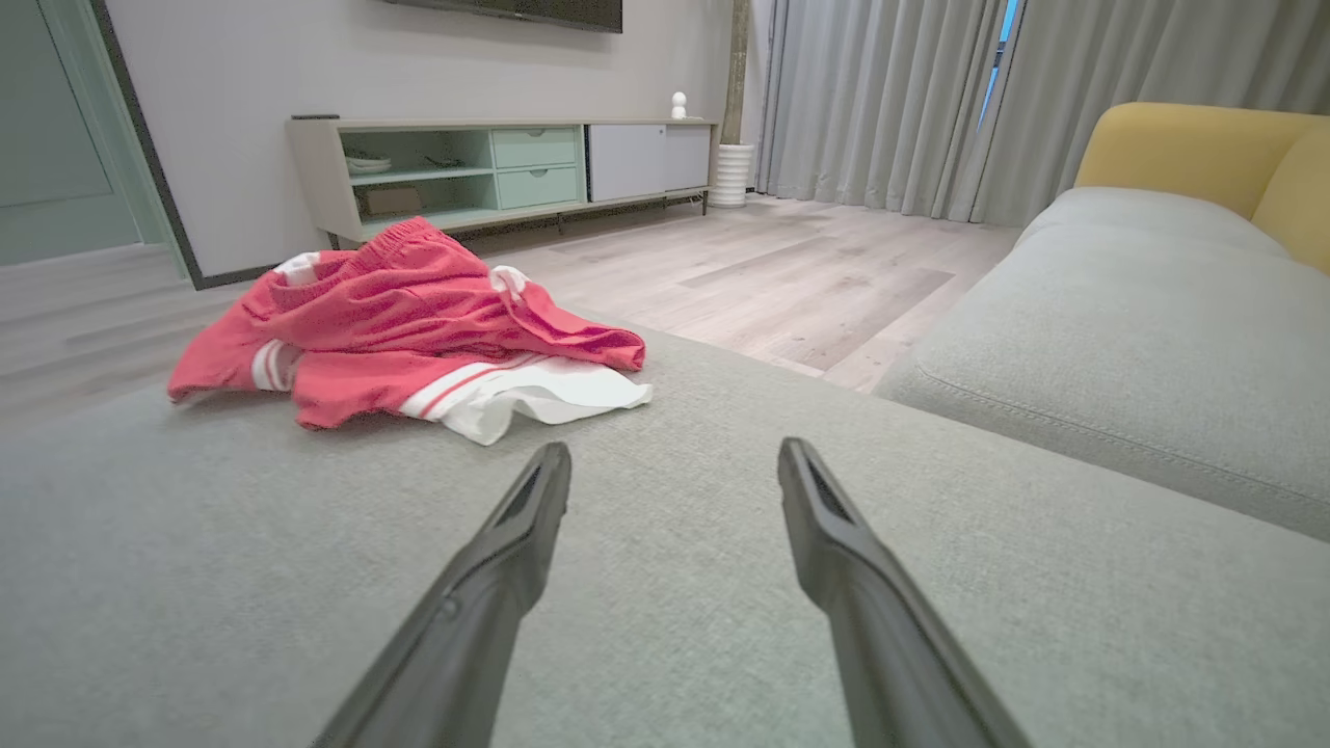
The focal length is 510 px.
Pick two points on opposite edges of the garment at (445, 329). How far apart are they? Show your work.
Real span ~ 28.8 cm
Endpoints: (228, 310), (644, 348)
Span in pixels = sqrt((644 - 228)**2 + (348 - 310)**2) = 418 px
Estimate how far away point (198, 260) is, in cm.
164.1
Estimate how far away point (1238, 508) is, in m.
0.36
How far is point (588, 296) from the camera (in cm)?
171.6
